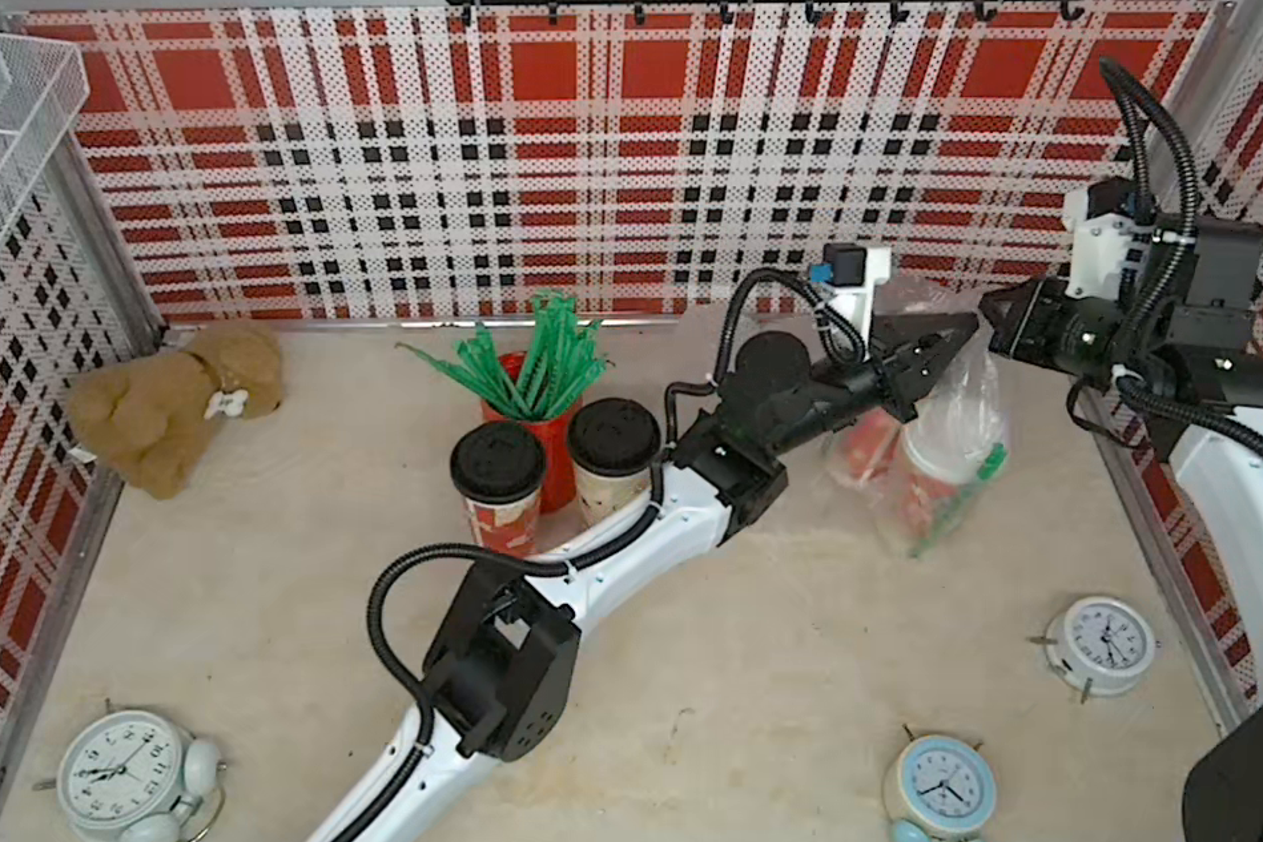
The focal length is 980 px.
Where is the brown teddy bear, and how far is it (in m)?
(152, 418), 0.993 m
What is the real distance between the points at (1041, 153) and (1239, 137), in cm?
18.4
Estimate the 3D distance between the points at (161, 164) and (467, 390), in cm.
45.8
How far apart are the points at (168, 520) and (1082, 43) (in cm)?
106.8
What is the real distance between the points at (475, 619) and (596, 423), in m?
0.28
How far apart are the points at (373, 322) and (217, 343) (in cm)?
24.8
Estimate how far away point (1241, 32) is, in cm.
92.5
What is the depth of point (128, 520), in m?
1.06
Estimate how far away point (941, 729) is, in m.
0.88
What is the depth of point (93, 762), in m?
0.84
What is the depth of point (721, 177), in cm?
112.5
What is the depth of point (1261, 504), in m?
0.51
